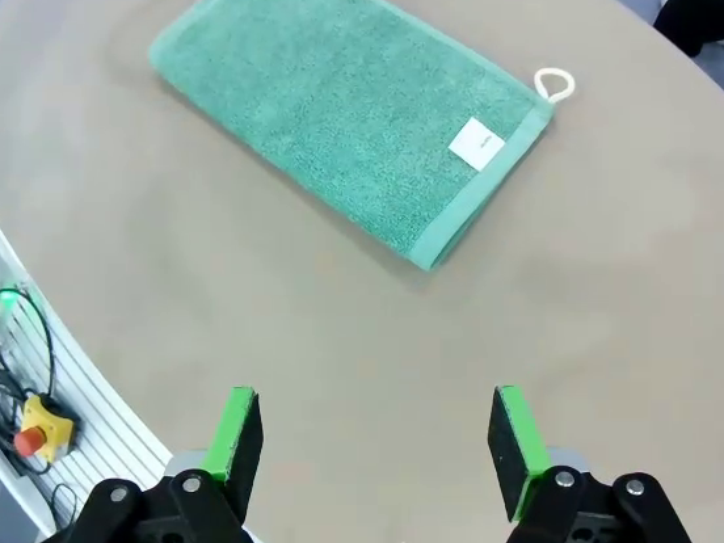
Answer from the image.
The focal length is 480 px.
### Please work out how wide the small white sewn label is. Use inches.
1.3 in

### What depth does the camera see the small white sewn label at (inches)?
14.1 in

### Compute the norm of the vector from the mint green towel at (346, 91) to the small white sewn label at (475, 143). Use inches.
4.6 in

### Need depth of the mint green towel from the camera. Use inches.
14.9 in

